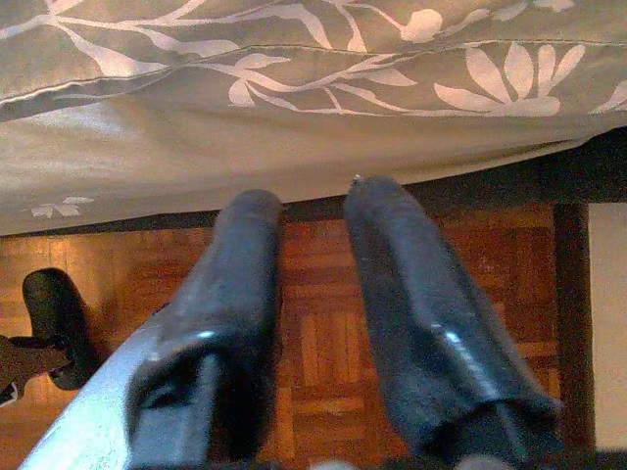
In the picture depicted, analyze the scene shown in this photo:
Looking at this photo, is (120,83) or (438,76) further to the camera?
(438,76)

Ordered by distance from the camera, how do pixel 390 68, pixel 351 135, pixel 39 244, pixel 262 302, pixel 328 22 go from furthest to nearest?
pixel 39 244
pixel 351 135
pixel 390 68
pixel 328 22
pixel 262 302

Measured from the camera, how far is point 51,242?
693 millimetres

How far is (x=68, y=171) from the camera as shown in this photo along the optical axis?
10.10 inches

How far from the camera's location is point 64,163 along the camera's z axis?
252mm

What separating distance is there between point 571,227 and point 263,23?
761 millimetres

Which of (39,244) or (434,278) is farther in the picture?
(39,244)

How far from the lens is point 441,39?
0.158 m

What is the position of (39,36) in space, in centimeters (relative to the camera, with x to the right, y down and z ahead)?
(-9.8, -7.2, 13.9)

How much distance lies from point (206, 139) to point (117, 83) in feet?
0.322

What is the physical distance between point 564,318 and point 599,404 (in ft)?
0.525

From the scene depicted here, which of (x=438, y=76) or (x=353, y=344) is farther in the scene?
(x=353, y=344)

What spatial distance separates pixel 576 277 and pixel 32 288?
0.977m

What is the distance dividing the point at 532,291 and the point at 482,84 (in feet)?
2.316

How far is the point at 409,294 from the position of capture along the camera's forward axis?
61mm

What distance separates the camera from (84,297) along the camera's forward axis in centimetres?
71.2

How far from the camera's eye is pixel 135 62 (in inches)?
5.69

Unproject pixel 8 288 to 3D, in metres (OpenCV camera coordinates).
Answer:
(-0.544, 0.094, 0.698)

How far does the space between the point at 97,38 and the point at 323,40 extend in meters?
0.084

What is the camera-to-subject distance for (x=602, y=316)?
2.305ft

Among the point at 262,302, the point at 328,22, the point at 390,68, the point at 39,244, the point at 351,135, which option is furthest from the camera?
the point at 39,244

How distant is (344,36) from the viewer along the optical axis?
0.156 meters

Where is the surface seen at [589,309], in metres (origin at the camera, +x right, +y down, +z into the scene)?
(0.506, 0.135, 0.705)
